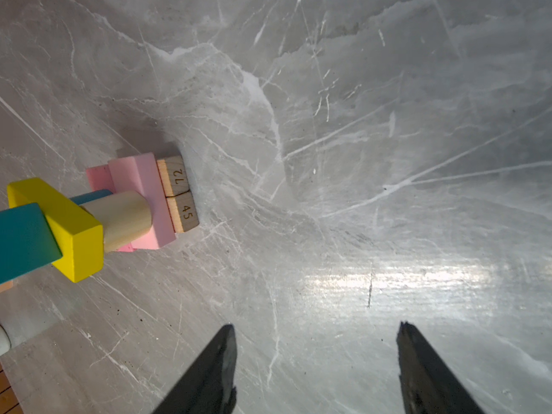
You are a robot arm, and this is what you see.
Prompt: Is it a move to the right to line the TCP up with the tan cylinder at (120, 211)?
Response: no

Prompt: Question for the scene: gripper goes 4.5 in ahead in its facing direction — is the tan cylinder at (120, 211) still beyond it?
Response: no

